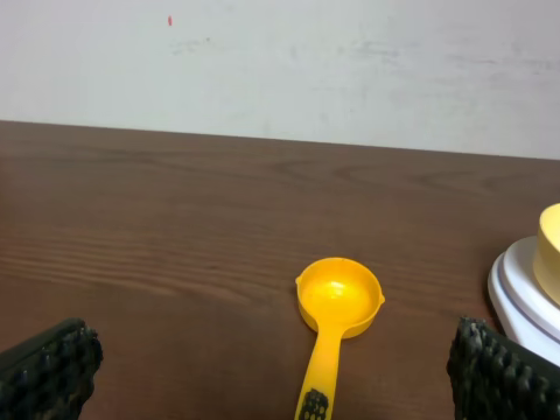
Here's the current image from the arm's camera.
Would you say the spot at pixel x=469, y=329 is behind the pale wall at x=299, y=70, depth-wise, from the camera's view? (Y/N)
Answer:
N
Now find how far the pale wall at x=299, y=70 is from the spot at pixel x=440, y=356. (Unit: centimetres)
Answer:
41.6cm
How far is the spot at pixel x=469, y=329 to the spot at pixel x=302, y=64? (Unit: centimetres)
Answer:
50.7cm
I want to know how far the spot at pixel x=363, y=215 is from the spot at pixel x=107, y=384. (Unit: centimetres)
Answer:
30.5cm
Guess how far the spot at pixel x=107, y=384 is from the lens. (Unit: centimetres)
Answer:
25.2cm
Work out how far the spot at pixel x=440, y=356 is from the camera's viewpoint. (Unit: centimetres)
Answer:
28.3cm
